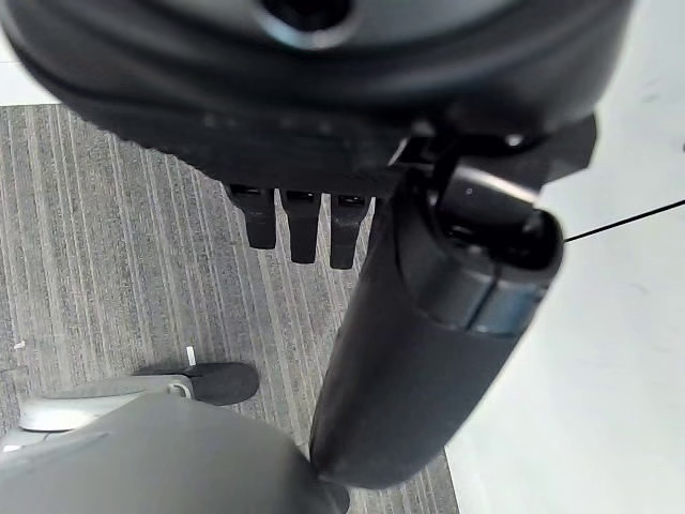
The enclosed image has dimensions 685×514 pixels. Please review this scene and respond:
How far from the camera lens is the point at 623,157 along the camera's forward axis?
26.3 centimetres

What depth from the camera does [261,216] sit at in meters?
0.139

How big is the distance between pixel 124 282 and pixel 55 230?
13.2 cm

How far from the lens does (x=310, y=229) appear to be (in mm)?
153

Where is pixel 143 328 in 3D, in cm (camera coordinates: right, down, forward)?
(-33.6, 9.5, 51.7)

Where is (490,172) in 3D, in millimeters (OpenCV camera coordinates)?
(20, -14, 49)

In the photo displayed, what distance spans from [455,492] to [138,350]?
2.016ft

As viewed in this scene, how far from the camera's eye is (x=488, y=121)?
0.158 feet

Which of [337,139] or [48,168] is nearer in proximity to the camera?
[337,139]

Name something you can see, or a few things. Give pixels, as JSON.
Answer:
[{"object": "wood-grain floor", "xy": [97, 246]}]

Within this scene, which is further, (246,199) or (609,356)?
(609,356)

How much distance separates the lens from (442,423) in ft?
0.198

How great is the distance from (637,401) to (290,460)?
34.9cm

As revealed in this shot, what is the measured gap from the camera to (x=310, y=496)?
0.080 m

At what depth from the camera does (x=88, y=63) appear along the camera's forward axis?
42 mm

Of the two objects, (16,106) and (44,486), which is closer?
(44,486)

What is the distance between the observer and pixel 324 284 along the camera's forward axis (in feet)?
2.005

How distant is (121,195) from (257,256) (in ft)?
0.762
